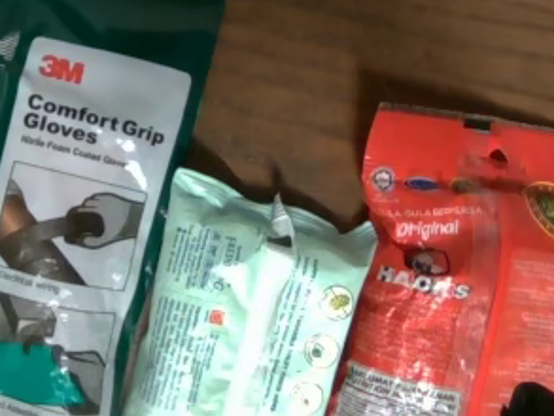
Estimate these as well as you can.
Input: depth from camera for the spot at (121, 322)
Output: 9.0 in
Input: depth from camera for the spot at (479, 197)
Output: 9.3 in
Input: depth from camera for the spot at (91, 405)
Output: 8.9 in
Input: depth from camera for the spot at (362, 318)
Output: 9.2 in
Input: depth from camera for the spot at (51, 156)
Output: 8.5 in
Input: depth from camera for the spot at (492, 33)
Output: 10.3 in
